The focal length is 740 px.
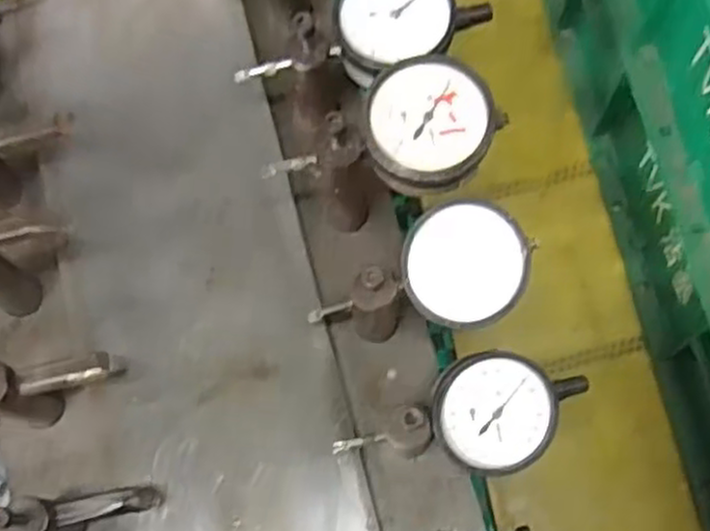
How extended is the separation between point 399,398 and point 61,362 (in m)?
0.171

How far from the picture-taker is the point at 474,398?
0.325 meters

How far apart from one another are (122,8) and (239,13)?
0.065 m

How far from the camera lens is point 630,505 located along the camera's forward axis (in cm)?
48.8

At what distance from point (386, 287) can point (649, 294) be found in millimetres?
272

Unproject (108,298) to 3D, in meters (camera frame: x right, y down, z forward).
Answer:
(-0.124, 0.019, 0.378)

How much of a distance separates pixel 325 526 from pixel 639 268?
314 mm

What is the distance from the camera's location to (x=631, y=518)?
1.591 feet

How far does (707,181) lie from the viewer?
0.423m

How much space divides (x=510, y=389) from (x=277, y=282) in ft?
0.423

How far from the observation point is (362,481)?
0.339 metres

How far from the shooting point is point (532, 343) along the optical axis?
526 mm

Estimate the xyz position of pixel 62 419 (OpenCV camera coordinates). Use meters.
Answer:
(-0.147, 0.079, 0.364)

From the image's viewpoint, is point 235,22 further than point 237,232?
Yes

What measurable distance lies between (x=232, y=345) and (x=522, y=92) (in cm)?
33.8

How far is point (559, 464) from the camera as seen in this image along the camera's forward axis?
1.590ft

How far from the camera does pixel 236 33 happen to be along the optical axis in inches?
17.14

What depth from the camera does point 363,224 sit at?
397 mm

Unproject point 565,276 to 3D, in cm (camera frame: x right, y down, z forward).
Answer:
(15.3, 1.2, 54.7)
